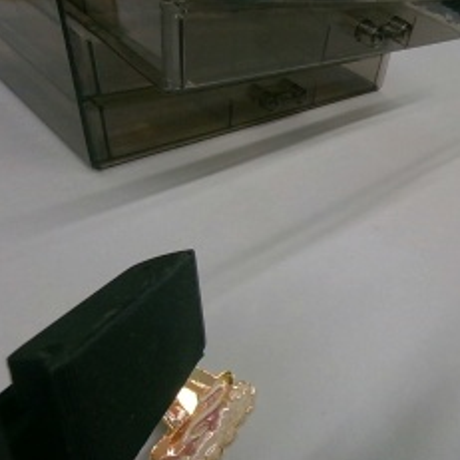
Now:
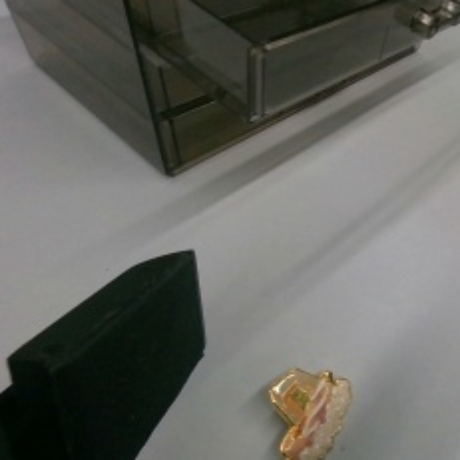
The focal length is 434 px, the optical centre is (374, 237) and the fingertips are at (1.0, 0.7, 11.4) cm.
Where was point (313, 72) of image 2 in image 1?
[243, 54]
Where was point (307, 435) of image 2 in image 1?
[189, 441]
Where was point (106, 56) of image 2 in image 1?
[38, 36]
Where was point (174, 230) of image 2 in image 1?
[87, 219]
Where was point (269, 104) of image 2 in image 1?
[190, 77]
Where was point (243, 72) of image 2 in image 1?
[158, 33]
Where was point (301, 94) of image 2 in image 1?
[231, 77]
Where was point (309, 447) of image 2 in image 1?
[189, 456]
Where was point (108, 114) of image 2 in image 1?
[42, 106]
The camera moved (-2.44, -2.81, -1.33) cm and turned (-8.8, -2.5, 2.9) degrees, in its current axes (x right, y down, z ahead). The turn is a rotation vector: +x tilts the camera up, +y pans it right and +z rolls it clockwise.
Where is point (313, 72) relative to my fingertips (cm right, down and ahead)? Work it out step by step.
Same point in image 1: (243, 54)
Lens distortion: small
Corrected for the turn = (243, 54) rotated by (8.8, 2.5, -2.9) degrees = (242, -20)
Parallax in y = -20 - 72 = -92 px
Pixels from centre = -20 - 237 = -257 px
Depth = (focal length * move down - pixels from centre * move ahead) / parallax = (434 * (-2.81) - (-257) * (-1.33)) / (-92) = (-1219.54 - 341.81) / (-92) = -1561.35 / (-92) = 17.0 cm
Right of the camera = (x - centre x) * depth / focal length = (313 - 374) * 17.0 / 434 = -2.4 cm
Down from the camera = (y - centre y) * depth / focal length = (72 - 237) * 17.0 / 434 = -6.5 cm
From the fingertips = (right, down, depth) - fingertips = (-2.4, -6.5, 17.0) - (1.0, 0.7, 11.4) = (-3.4, -7.2, 5.6) cm
Is that point where the fingertips would close? no
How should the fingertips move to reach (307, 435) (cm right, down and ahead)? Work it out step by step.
Same point in image 1: (189, 441)
Lens distortion: small
Corrected for the turn = (189, 441) rotated by (8.8, 2.5, -2.9) degrees = (229, 370)
Parallax in x = 229 - 307 = -78 px
Pixels from centre = 229 - 374 = -145 px
Depth = (focal length * move right - pixels from centre * move ahead) / parallax = (434 * (-2.44) - (-145) * (-1.33)) / (-78) = (-1058.96 - 192.85) / (-78) = -1251.81 / (-78) = 16.0 cm
Right of the camera = (x - centre x) * depth / focal length = (307 - 374) * 16.0 / 434 = -2.5 cm
Down from the camera = (y - centre y) * depth / focal length = (435 - 237) * 16.0 / 434 = 7.3 cm
From the fingertips = (right, down, depth) - fingertips = (-2.5, 7.3, 16.0) - (1.0, 0.7, 11.4) = (-3.5, 6.6, 4.6) cm
Is that point where the fingertips would close? no
